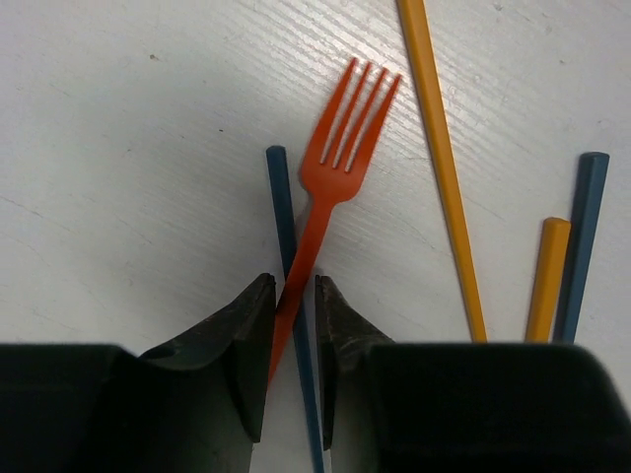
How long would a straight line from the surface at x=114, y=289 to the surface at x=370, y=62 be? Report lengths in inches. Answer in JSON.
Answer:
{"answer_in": 5.2}
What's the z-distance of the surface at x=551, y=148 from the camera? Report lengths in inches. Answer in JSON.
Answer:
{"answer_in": 5.5}
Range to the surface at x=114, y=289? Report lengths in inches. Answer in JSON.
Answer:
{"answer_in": 6.2}
